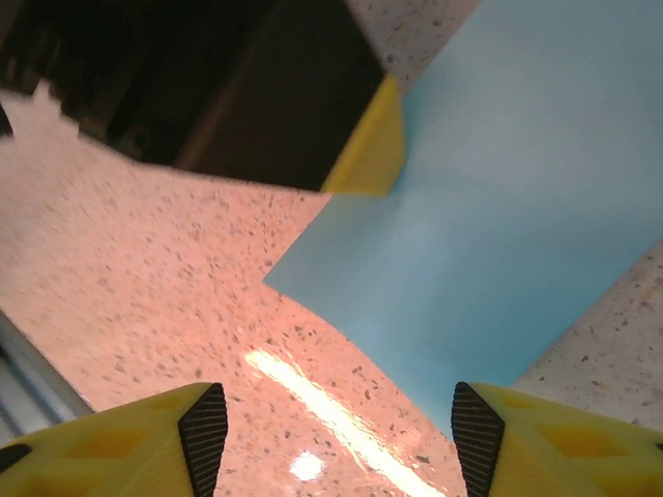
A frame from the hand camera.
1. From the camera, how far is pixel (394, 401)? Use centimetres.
17.6
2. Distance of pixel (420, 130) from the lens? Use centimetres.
14.4
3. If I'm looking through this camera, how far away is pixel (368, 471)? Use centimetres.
17.6
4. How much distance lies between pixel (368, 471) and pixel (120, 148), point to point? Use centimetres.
16.0
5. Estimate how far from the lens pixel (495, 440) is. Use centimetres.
7.1
